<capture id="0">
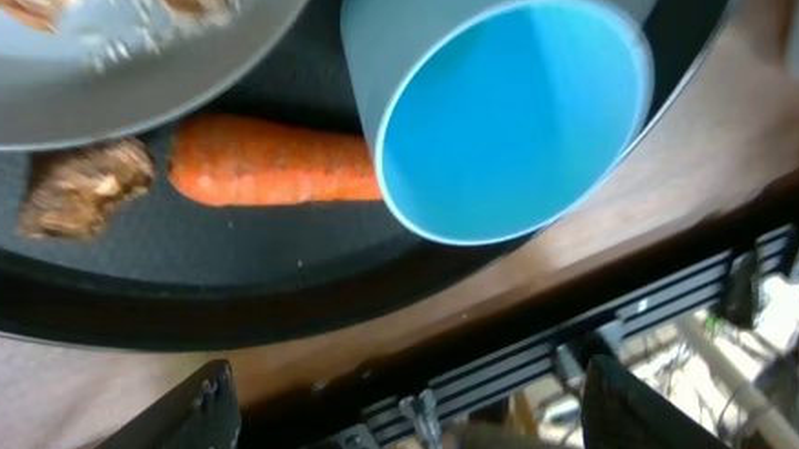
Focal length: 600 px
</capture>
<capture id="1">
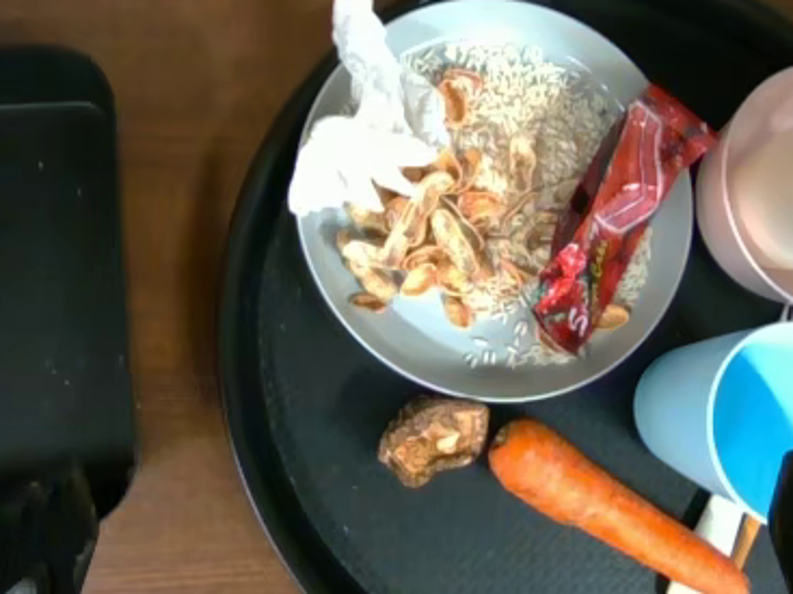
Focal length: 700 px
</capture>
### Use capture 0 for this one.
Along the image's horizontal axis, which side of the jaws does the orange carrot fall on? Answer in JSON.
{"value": "left"}

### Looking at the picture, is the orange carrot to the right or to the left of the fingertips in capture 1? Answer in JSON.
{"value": "right"}

